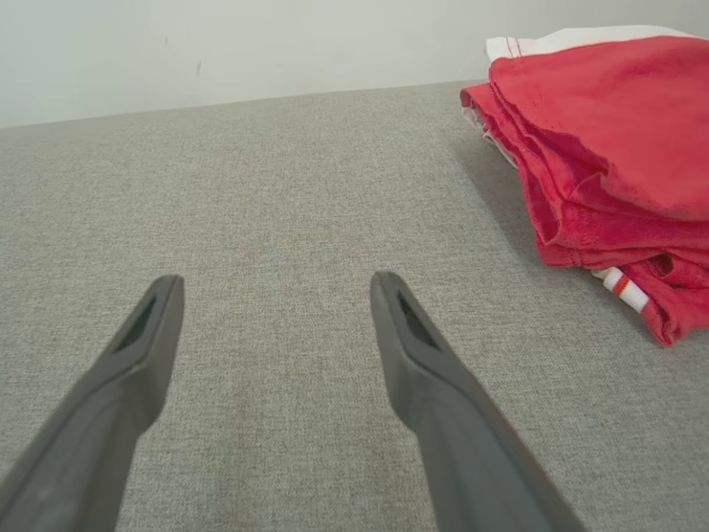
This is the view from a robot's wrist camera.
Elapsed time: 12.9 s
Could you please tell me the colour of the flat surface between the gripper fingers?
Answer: The flat surface between the gripper fingers is grey.
Which is more close to camera, point 449,249 or point 277,192?
Answer: Point 449,249.
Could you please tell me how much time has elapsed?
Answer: 12.9 seconds
Can you tell if the garment at pixel 675,163 is more than 6 inches away from the camera? (yes/no)
Answer: Yes.
Report the depth value at point 121,34. (in inches)
Answer: 21.8 inches.
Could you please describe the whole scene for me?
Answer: A plain grey, finely textured surface fills most of the view, with a pale wall or panel behind it. Folded red fabric with some white parts is stacked at the upper right, and two grey gripper fingers reach in from the bottom. The area between the fingers is empty.
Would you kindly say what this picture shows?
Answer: The picture shows two gripper fingers over a grey surface, with a pile of folded red and white fabric at the upper right.
